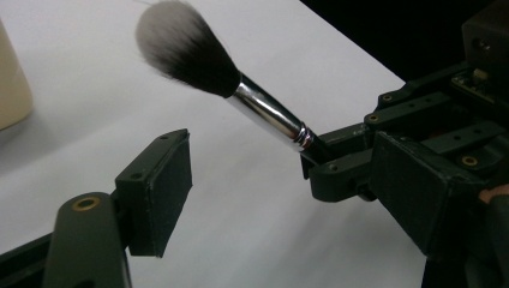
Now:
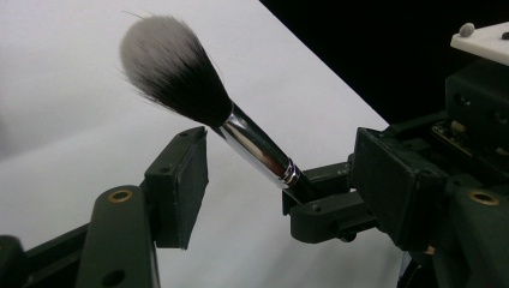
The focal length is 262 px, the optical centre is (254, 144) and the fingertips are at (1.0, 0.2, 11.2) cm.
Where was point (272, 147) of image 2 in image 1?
[284, 113]
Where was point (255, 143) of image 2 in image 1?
[265, 111]
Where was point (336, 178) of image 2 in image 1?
[352, 138]
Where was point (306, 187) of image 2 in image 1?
[322, 149]
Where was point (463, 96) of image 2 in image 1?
[482, 41]
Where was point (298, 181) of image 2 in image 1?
[312, 144]
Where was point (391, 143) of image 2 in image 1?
[409, 102]
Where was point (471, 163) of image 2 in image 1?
[493, 110]
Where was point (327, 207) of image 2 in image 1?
[343, 165]
